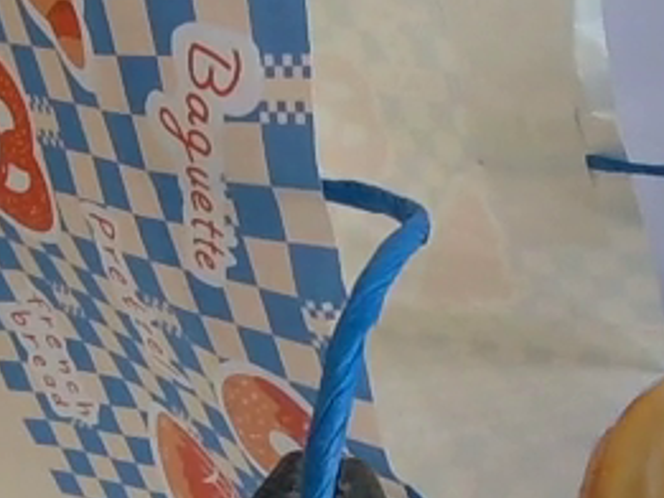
- What's the z-distance of the spot at pixel (69, 29) from the camera? A rough figure will do.
- Approx. 22 cm.
- What's the z-distance of the spot at pixel (138, 174) from the camera? A rough figure will do.
- Approx. 23 cm.
- What's the z-distance of the spot at pixel (146, 245) from the camera? A rough figure will do.
- Approx. 25 cm.
- What's the z-distance of the spot at pixel (655, 100) from the camera? A rough figure will do.
- Approx. 67 cm.
- What's the z-distance of the spot at pixel (265, 410) from the camera? A rough figure will do.
- Approx. 26 cm.
- What's the z-distance of the spot at pixel (296, 473) from the camera? A rough figure will do.
- Approx. 13 cm.
- From where this photo was taken, how far away is the spot at pixel (258, 113)? A rough figure will do.
- Approx. 20 cm.
- Can you measure the spot at pixel (138, 174) to the spot at pixel (655, 100)? A rough figure will do.
- Approx. 52 cm.
